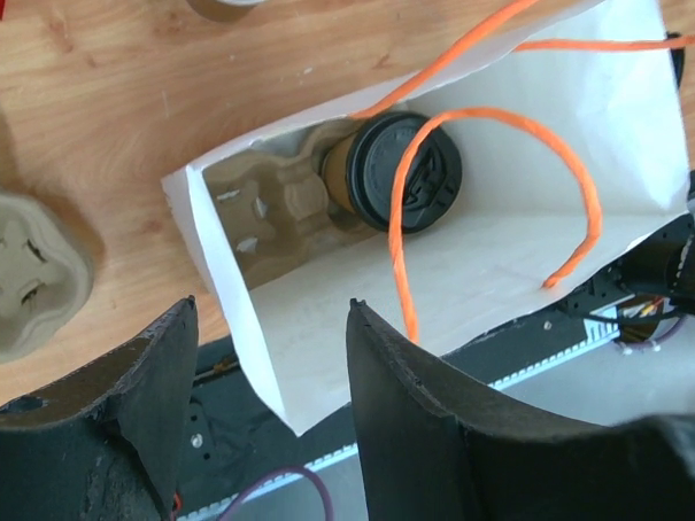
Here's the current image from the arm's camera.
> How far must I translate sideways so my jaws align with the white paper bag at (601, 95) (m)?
0.162 m right
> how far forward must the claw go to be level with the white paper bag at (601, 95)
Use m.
0.133 m
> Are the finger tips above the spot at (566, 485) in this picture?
yes
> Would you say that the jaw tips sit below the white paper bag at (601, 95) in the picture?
yes
